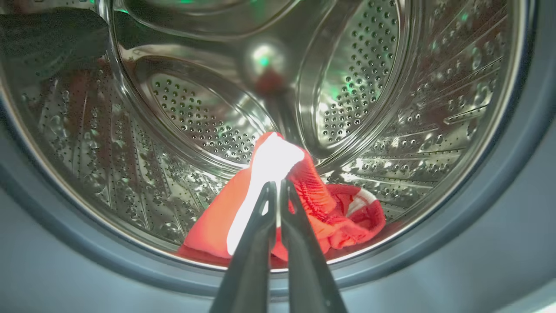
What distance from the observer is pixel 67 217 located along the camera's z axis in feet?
0.585

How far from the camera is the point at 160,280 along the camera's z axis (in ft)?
0.674

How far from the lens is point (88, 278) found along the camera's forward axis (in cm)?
16.7

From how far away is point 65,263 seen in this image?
0.160 meters

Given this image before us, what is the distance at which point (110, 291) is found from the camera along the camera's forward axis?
0.173 m

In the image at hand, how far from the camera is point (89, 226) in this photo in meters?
0.190

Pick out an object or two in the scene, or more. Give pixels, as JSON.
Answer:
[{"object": "perforated steel drum", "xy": [195, 113]}]

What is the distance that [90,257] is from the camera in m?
0.178

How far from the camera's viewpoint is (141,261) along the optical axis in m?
0.204
